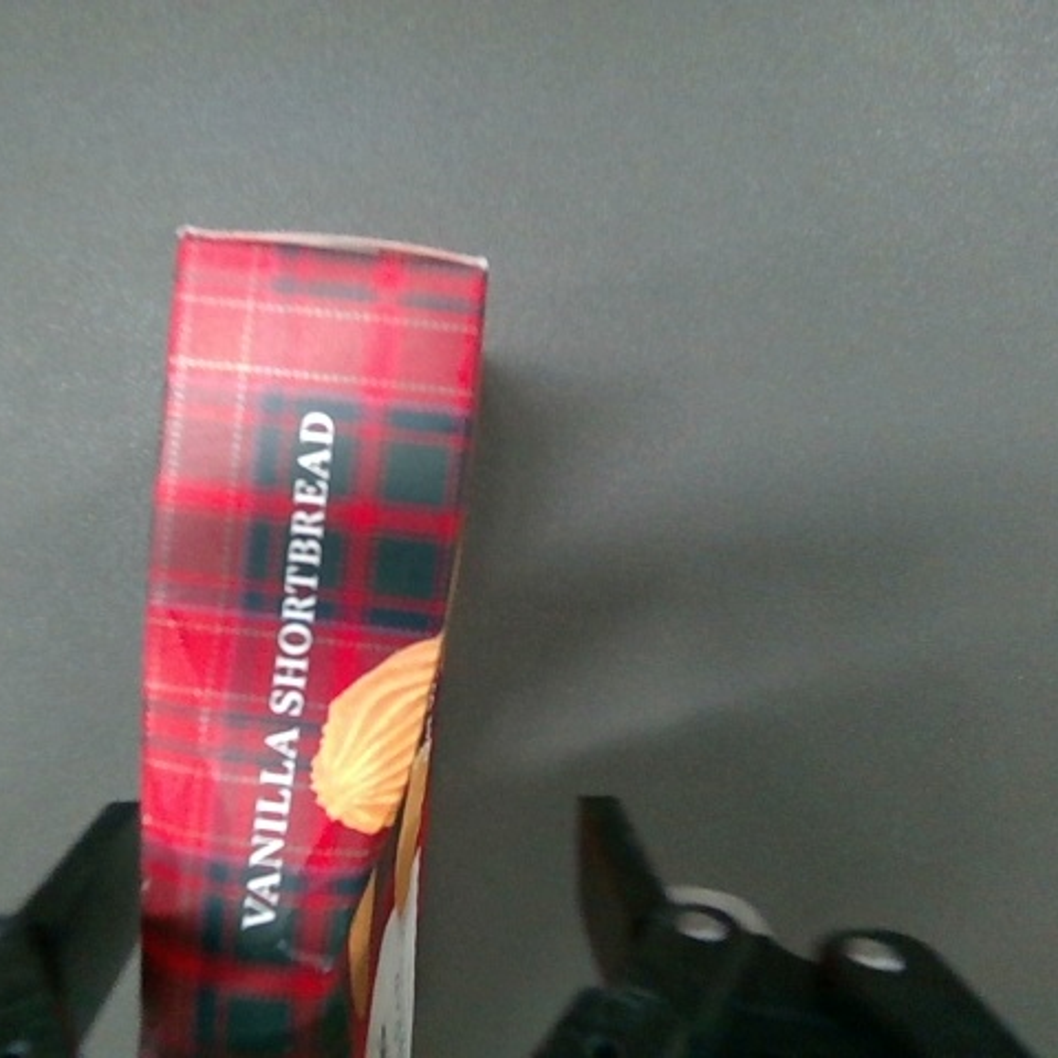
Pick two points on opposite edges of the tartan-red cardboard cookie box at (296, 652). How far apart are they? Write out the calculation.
Physical size ≈ 3.6 cm
Endpoints: (147, 637), (436, 666)
Size in pixels = √((436 - 147)² + (666 - 637)²) = 290 px
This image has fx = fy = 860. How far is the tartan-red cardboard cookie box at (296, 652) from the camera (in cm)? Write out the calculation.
Depth = focal length · physical size / size in pixels = 860 · 3.6 / 290 = 10.7 cm
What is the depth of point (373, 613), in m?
0.105
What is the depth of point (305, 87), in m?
0.206
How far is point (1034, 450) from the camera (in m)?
0.211
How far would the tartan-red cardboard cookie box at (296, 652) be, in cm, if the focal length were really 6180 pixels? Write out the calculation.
Depth = focal length · physical size / size in pixels = 6180 · 3.6 / 290 = 76.7 cm
